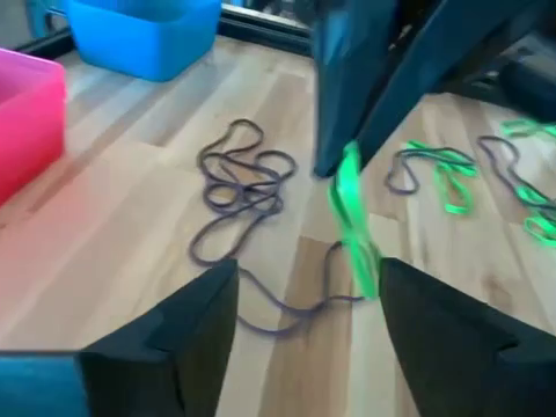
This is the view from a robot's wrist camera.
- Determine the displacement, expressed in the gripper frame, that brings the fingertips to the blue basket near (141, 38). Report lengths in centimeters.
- 15.6 cm left; 9.2 cm up; 33.2 cm forward
